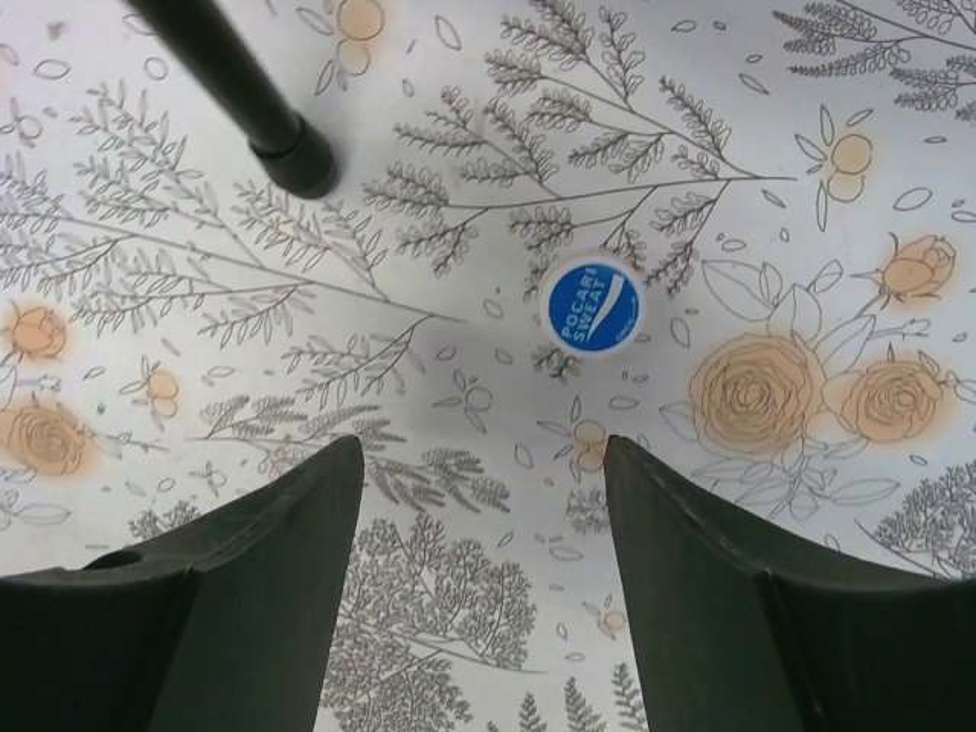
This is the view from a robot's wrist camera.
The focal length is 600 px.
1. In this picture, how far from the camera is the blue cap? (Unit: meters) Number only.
0.164
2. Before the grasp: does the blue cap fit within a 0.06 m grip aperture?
yes
